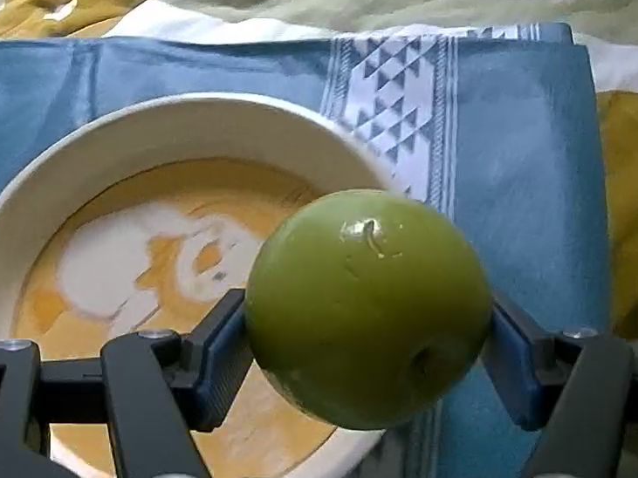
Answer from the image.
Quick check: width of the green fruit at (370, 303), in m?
0.046 m
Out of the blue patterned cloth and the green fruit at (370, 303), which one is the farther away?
the blue patterned cloth
